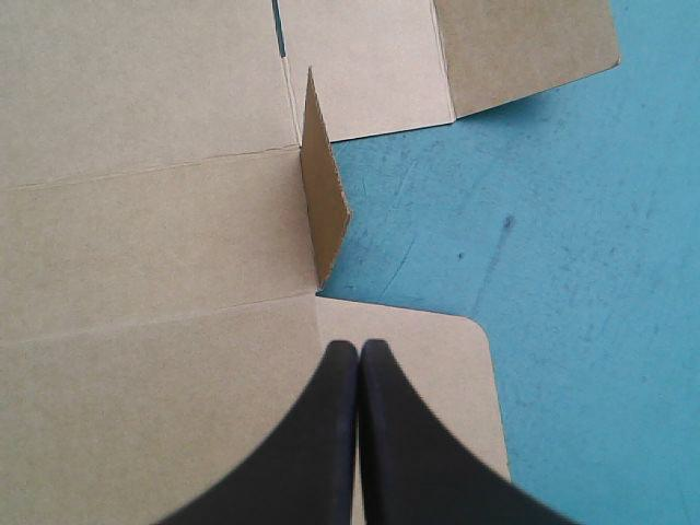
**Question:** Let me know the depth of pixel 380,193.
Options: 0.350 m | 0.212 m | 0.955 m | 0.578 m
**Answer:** 0.350 m

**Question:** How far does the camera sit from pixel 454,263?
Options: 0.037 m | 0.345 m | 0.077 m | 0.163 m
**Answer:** 0.345 m

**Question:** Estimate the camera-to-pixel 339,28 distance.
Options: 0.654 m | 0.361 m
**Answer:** 0.361 m

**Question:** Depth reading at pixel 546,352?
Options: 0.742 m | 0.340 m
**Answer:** 0.340 m

